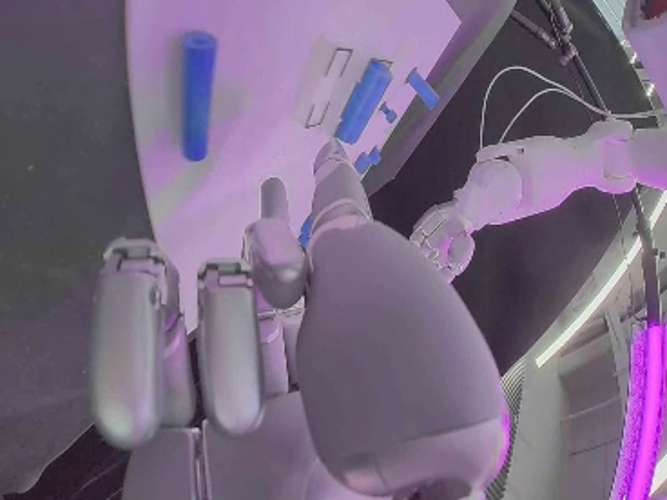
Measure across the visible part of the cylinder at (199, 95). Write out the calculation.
Physical span ≈ 4.9 cm
Edge pixels: (199, 31), (199, 160)
Span in pixels = 160 - 31 = 129 px
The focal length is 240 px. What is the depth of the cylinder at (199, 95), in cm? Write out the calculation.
Depth = focal length · physical span / span in pixels = 240 · 4.9 / 129 = 9.1 cm
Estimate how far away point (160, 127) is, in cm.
9.4
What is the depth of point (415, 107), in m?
0.418
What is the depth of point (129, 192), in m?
0.104
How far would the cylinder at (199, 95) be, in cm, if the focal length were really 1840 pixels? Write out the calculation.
Depth = focal length · physical span / span in pixels = 1840 · 4.9 / 129 = 69.9 cm
